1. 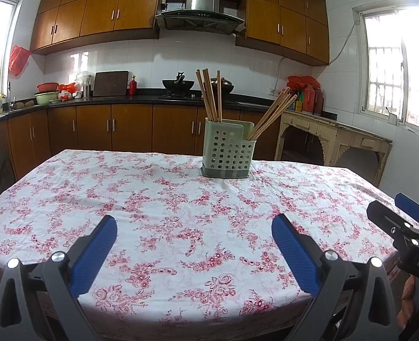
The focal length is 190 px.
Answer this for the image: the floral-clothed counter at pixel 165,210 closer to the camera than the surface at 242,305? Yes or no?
no
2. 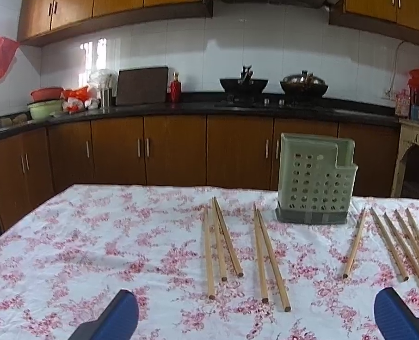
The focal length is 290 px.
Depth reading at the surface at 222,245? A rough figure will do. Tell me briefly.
Maybe 39 centimeters.
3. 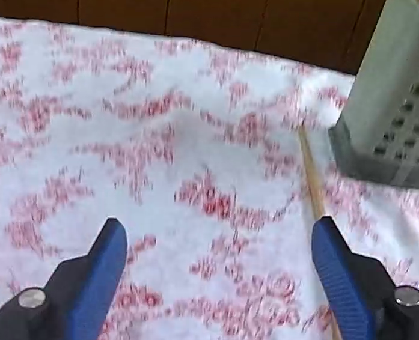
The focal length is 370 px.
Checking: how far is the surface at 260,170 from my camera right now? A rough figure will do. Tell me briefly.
26 centimeters or so.
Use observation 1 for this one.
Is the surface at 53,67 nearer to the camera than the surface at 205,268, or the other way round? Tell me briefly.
The surface at 205,268, I think.
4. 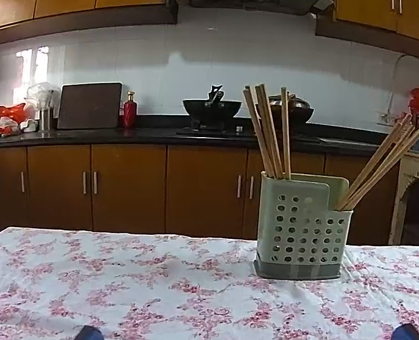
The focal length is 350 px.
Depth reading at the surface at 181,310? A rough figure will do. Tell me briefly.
Roughly 37 centimeters from the viewpoint.
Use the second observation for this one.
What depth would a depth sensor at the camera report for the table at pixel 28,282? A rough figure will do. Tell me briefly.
Somewhere near 30 centimeters.
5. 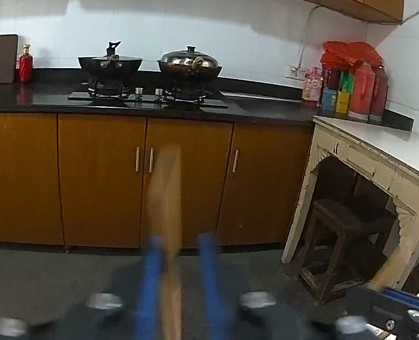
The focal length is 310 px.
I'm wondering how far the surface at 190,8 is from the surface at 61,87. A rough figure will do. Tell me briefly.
Approximately 85 centimeters.
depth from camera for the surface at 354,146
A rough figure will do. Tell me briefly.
About 111 centimeters.
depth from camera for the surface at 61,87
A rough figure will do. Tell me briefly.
Around 142 centimeters.
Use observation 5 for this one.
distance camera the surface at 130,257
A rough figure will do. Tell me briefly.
Approximately 148 centimeters.
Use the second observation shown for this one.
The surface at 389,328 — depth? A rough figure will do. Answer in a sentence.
That's 8 centimeters.
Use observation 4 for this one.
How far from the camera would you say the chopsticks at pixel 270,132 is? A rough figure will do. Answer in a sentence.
Its depth is about 42 centimeters.
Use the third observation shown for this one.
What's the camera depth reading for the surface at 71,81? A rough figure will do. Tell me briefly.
30 centimeters.
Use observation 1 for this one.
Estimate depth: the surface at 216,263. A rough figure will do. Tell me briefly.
About 23 centimeters.
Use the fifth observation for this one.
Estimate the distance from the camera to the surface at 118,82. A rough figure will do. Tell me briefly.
Looks like 137 centimeters.
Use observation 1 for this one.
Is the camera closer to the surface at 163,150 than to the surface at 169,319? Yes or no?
no
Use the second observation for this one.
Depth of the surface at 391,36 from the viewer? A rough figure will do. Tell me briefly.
173 centimeters.
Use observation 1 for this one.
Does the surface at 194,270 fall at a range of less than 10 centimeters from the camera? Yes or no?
no
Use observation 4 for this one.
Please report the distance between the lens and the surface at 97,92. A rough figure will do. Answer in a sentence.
I'd say 210 centimeters.
